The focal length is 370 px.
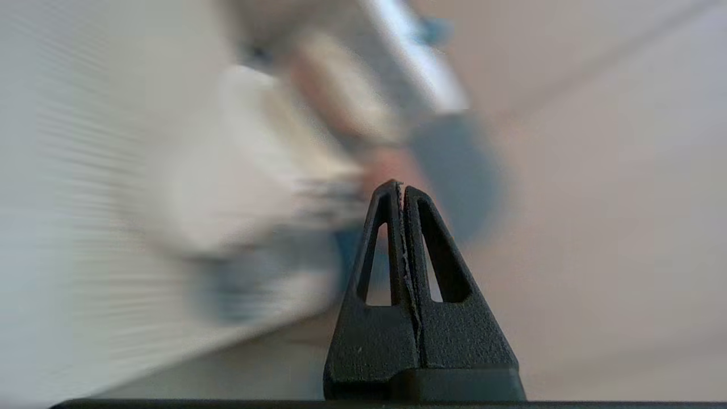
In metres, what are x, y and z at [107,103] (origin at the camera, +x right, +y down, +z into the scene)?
(-0.436, -0.183, 0.629)

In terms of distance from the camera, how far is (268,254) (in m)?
0.612

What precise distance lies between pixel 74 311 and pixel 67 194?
0.167 meters

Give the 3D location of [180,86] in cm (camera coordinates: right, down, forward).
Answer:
(-38.3, -26.2, 77.7)

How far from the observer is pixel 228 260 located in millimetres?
619

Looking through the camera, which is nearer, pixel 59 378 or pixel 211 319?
pixel 59 378

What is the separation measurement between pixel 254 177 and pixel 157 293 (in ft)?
0.700

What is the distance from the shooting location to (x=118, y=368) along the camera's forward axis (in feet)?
1.456

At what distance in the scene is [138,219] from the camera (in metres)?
0.563

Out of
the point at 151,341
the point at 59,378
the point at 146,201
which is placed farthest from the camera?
the point at 146,201

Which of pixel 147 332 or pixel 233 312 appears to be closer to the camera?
pixel 147 332

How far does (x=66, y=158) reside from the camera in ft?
1.742

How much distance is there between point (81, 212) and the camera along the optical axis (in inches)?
19.93

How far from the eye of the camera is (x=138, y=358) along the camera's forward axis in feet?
1.525

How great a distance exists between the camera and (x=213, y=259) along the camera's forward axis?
61.6 cm

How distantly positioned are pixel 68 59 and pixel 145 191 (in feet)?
0.877

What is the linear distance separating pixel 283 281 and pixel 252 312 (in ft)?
0.233

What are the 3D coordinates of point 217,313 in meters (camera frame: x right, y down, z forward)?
(-0.225, 0.159, 0.575)

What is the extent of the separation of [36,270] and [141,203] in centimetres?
17.1

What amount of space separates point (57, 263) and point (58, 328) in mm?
81

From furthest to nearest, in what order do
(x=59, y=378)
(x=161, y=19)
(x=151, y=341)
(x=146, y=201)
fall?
(x=161, y=19) → (x=146, y=201) → (x=151, y=341) → (x=59, y=378)

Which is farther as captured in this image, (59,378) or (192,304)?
(192,304)

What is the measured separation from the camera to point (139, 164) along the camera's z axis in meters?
0.615
